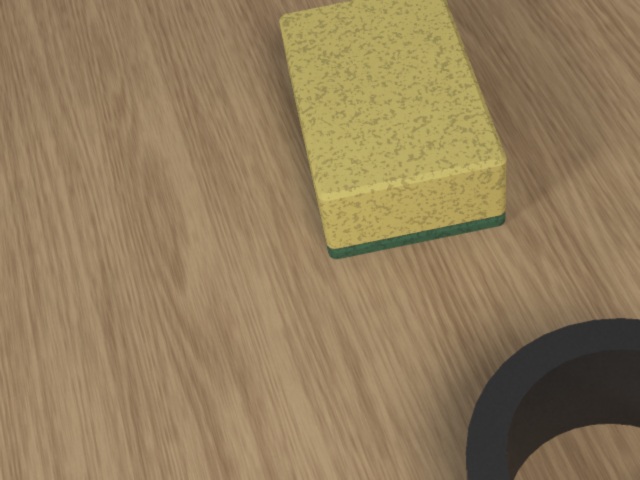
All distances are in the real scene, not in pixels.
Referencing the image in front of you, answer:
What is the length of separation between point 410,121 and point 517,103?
77 mm

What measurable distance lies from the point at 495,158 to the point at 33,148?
221 mm

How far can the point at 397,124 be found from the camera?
44.2 centimetres

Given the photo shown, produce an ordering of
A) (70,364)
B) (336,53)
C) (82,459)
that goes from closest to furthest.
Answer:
(82,459)
(70,364)
(336,53)

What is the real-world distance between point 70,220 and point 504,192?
188mm

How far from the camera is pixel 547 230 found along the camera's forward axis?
45.0 centimetres

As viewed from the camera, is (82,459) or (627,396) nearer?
(627,396)

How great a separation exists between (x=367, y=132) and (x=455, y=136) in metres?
0.035

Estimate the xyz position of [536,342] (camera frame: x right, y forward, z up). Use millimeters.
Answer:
(71, 361, -33)

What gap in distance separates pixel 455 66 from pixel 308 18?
73 mm

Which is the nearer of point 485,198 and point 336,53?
point 485,198

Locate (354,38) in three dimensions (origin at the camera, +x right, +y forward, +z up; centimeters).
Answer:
(1.5, 47.8, 8.7)

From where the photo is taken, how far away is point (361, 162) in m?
0.431

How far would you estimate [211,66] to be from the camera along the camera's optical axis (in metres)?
0.537

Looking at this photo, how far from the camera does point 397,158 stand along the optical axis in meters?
0.430

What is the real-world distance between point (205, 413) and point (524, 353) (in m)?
0.126

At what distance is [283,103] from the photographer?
0.515 m

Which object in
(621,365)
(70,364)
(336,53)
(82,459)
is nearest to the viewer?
(621,365)

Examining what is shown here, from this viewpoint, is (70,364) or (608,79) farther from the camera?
(608,79)

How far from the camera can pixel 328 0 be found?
0.558 metres

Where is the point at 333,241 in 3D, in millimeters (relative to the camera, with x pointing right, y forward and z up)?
(5, 443, -1)

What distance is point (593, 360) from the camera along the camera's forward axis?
1.178 ft

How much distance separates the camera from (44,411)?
424 millimetres
